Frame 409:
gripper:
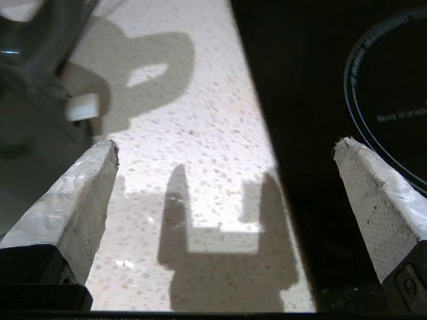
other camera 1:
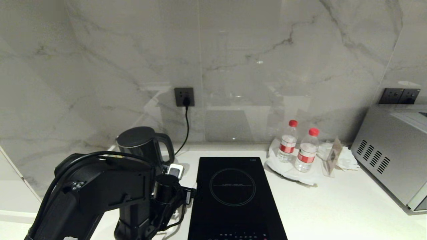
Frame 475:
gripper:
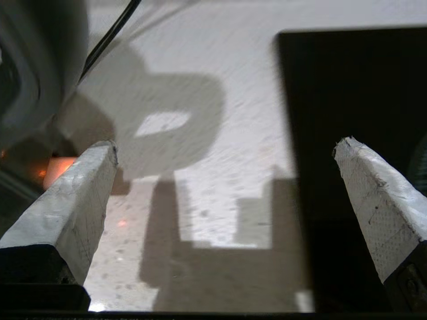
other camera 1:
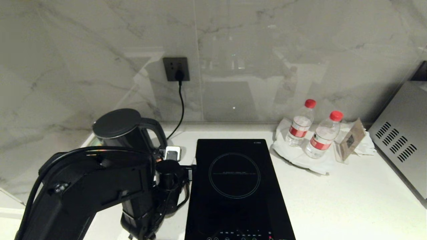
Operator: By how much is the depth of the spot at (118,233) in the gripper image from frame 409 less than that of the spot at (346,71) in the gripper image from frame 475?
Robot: 1.4 in
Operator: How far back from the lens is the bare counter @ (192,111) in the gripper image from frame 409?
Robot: 9.7 in
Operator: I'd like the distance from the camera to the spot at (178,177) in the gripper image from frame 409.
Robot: 8.6 in
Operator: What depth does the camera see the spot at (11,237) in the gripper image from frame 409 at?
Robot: 3.1 in
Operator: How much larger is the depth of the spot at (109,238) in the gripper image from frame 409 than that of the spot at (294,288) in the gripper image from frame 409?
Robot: 1.1 in
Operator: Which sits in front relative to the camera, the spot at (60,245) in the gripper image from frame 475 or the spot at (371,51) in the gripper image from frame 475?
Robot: the spot at (60,245) in the gripper image from frame 475
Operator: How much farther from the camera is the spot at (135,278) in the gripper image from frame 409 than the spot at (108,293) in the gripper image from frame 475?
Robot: 1.2 in
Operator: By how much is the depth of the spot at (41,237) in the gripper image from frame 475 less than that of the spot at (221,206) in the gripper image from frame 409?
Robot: 5.0 in
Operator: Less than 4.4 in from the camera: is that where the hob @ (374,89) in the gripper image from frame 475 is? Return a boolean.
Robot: false
